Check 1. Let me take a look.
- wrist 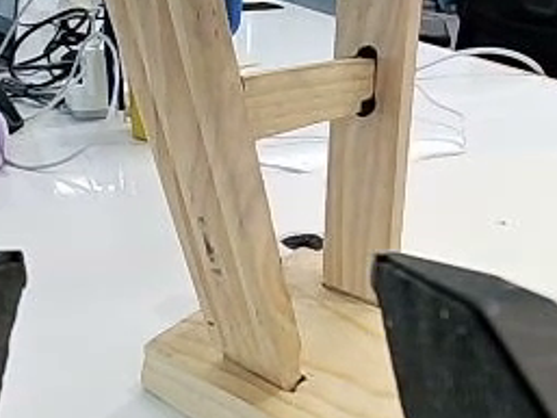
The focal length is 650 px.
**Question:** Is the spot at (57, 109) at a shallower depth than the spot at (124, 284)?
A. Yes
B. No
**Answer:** B.

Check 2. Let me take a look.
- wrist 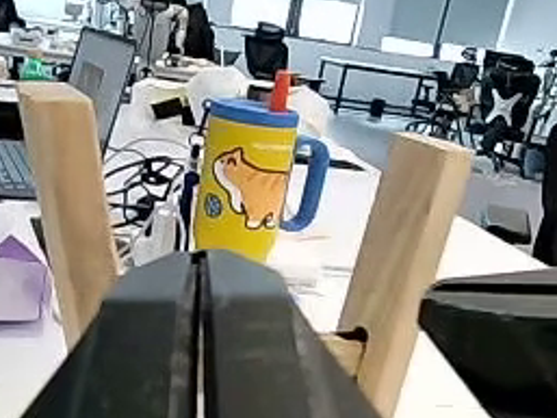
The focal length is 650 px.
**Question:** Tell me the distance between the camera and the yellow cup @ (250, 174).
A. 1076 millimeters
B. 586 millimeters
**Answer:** B.

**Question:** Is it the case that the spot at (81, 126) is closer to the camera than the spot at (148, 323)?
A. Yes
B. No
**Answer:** B.

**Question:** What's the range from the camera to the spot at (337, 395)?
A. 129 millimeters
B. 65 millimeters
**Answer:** B.

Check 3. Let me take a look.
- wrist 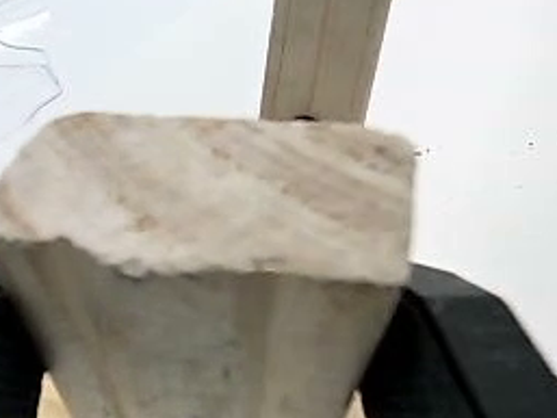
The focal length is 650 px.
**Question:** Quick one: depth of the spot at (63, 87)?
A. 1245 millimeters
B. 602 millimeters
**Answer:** B.

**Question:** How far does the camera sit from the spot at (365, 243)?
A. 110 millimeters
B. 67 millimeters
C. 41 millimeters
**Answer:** B.

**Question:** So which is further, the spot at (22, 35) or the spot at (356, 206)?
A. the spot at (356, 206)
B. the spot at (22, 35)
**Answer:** B.

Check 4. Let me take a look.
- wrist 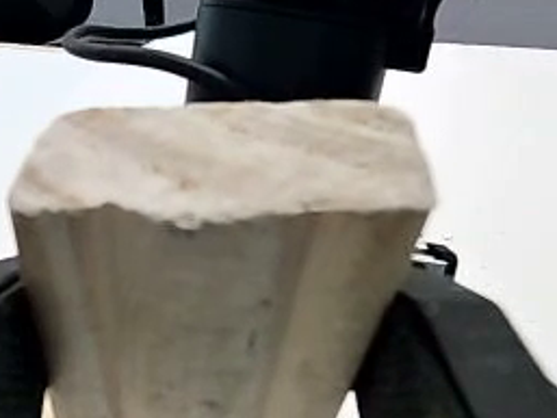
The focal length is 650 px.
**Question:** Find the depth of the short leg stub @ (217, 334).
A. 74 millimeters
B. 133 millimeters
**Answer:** A.

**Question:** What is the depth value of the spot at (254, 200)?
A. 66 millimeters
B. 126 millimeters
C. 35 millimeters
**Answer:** A.

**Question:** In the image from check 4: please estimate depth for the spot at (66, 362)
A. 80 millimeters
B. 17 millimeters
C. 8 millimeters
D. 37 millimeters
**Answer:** A.

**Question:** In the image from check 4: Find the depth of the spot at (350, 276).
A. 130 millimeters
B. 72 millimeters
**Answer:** B.

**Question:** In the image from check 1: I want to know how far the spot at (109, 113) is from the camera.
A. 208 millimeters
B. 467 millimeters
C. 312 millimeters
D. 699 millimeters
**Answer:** D.

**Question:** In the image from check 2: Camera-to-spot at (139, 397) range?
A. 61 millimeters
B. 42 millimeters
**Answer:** A.

